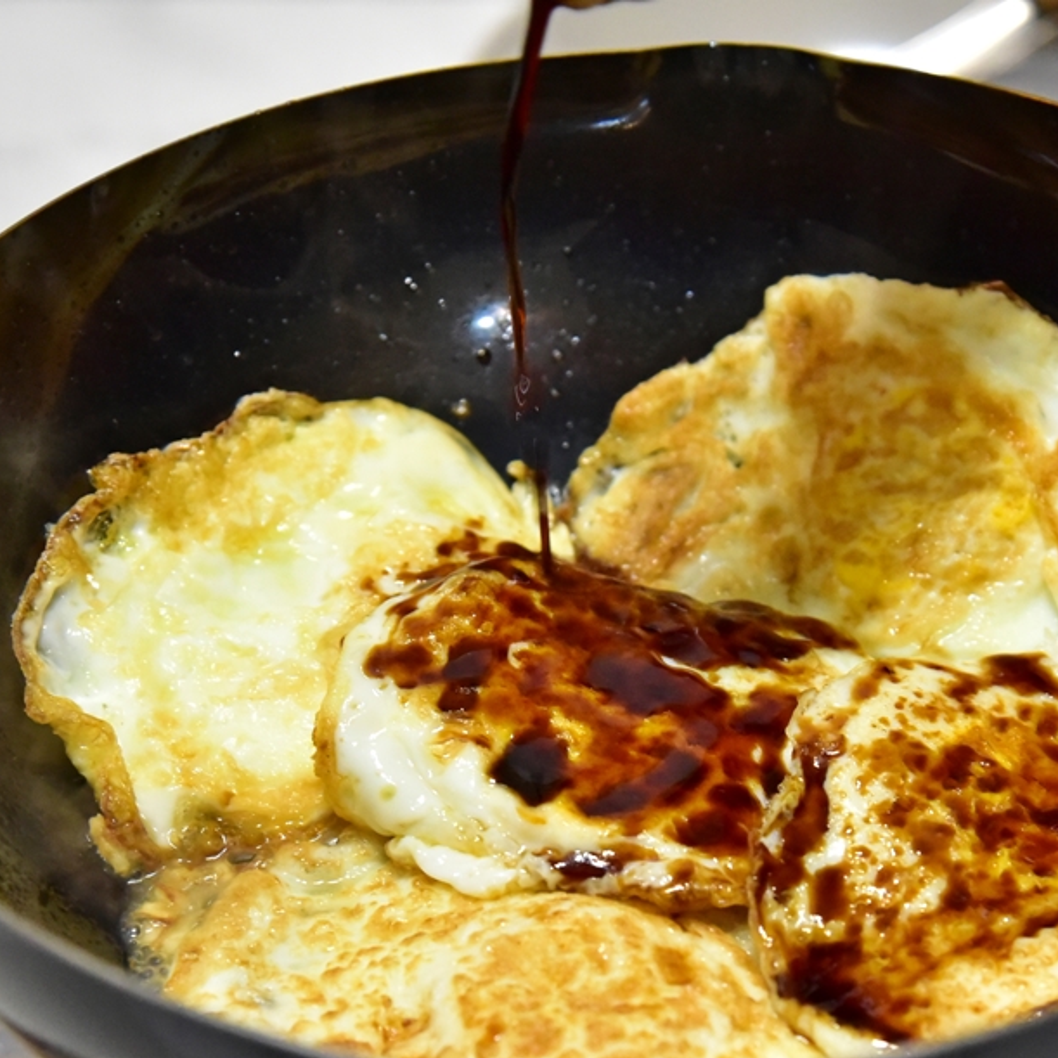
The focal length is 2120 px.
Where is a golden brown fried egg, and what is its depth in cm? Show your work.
Position in the image: (458, 975)
Endpoints: (132, 916), (816, 1057)
Apparent size = √((816 - 132)² + (1057 - 916)²) = 698 px
Actual size ≈ 10.8 cm
Depth = focal length × actual size / apparent size = 2120 × 10.8 / 698 = 32.8 cm
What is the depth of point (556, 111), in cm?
42.6
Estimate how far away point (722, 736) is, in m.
0.363
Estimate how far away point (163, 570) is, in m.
0.399
